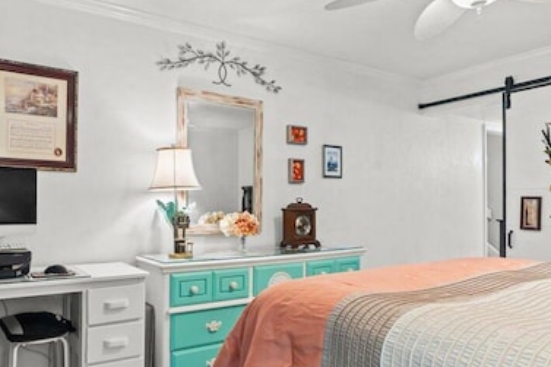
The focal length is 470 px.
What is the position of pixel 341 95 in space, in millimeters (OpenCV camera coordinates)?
(562, -755, 4355)

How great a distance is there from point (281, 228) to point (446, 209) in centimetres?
214

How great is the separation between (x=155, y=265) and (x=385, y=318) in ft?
5.96

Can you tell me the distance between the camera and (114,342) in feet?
7.95

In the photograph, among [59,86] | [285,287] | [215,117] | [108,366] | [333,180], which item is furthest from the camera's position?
[333,180]

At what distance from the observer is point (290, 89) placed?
4.00 metres

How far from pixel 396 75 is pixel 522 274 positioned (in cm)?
316

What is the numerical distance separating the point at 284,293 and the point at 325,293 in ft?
0.49

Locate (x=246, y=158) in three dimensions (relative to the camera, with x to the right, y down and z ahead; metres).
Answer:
(-0.23, -0.18, 3.66)

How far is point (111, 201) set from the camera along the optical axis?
3.02 m

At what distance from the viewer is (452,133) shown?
5247 millimetres

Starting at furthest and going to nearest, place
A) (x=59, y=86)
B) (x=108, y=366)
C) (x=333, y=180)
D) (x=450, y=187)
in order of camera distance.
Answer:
(x=450, y=187), (x=333, y=180), (x=59, y=86), (x=108, y=366)

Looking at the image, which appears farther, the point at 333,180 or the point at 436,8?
the point at 333,180

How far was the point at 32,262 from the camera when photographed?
2.69 meters

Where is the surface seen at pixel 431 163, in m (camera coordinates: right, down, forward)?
(1.57, -0.18, 5.05)

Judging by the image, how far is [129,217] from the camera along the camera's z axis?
309cm

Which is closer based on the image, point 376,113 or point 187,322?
point 187,322

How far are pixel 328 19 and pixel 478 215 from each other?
120 inches

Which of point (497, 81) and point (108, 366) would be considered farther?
point (497, 81)

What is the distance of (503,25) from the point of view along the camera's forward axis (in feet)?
12.1

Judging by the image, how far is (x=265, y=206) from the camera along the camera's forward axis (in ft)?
12.4

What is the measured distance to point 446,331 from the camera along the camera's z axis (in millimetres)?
1130

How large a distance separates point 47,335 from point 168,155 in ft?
4.36
